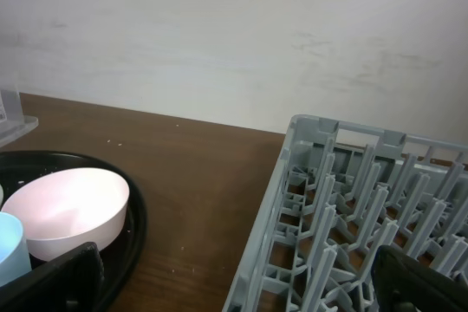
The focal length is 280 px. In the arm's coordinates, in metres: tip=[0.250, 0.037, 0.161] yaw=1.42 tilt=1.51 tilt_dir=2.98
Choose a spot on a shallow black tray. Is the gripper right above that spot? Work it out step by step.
Shallow black tray: at (15, 168)
Going straight down, the gripper lands: below the image
Offset right in the image: about -0.309 m
Offset up in the image: about 0.283 m
Image right, in the arm's axes = (cos(yaw), sin(yaw)) = (cos(1.42), sin(1.42)) = (0.150, 0.989)
Image up, in the arm's axes = (-sin(yaw), cos(yaw)) = (-0.989, 0.150)
Move = offset right * image right + offset up * image up = -0.309 * (0.150, 0.989) + 0.283 * (-0.989, 0.150) = (-0.326, -0.263) m
New position = tip + move = (0.250, 0.037) + (-0.326, -0.263) = (-0.076, -0.226) m
Length of the move = sqrt((-0.326)^2 + (-0.263)^2) = 0.419 m
Lined up (within 0.02 m)? 0.419 >= 0.02, so no
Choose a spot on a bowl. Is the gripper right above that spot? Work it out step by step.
Bowl: at (68, 206)
Going straight down, the gripper lands: below the image
Offset right in the image: about -0.186 m
Offset up in the image: about 0.196 m
Image right, in the arm's axes = (cos(yaw), sin(yaw)) = (cos(1.42), sin(1.42)) = (0.150, 0.989)
Image up, in the arm's axes = (-sin(yaw), cos(yaw)) = (-0.989, 0.150)
Move = offset right * image right + offset up * image up = -0.186 * (0.150, 0.989) + 0.196 * (-0.989, 0.150) = (-0.222, -0.155) m
New position = tip + move = (0.250, 0.037) + (-0.222, -0.155) = (0.028, -0.118) m
Length of the move = sqrt((-0.222)^2 + (-0.155)^2) = 0.271 m
Lined up (within 0.02 m)? 0.271 >= 0.02, so no
